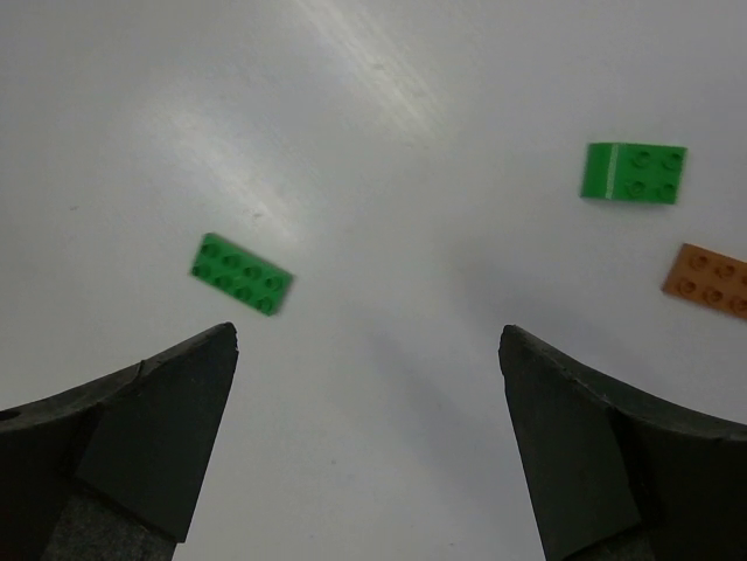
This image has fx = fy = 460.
From the image, estimate how long the green brick at x=224, y=265 really is.
A: 6.7 centimeters
B: 3.5 centimeters
=> A
What's the as-the-crow-flies distance from the green brick at x=224, y=265 to the brown lego at x=704, y=277?
A: 14.0 centimeters
B: 30.3 centimeters
C: 20.6 centimeters
=> B
What's the camera depth reading for the green brick at x=224, y=265?
A: 58.9 centimeters
B: 8.6 centimeters
C: 16.3 centimeters
D: 31.0 centimeters
=> D
Depth reading at the brown lego at x=704, y=277?
A: 47.5 centimeters
B: 27.2 centimeters
C: 15.6 centimeters
D: 82.7 centimeters
=> B
1.6 centimeters of clearance, enough for the green brick at x=224, y=265?
A: Yes
B: No
=> B
